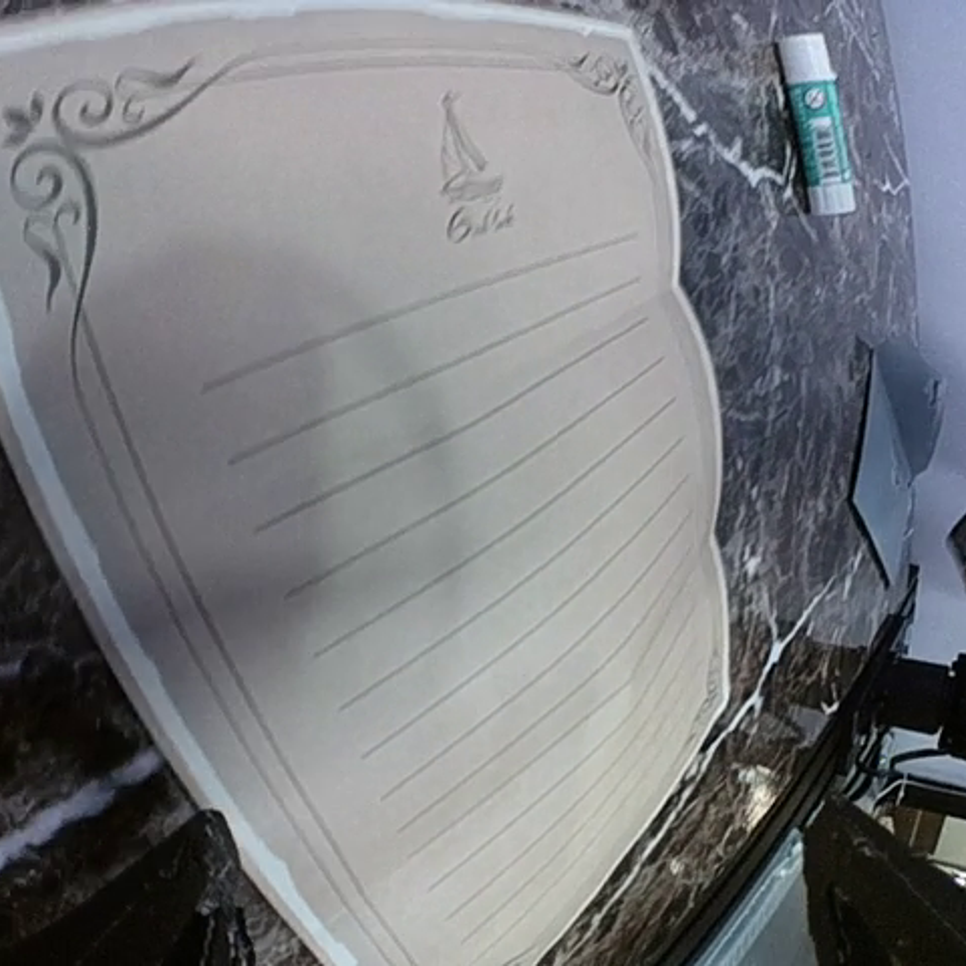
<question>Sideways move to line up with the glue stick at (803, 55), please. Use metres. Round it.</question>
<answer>right 0.13 m</answer>
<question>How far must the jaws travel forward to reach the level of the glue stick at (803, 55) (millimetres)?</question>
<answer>256 mm</answer>
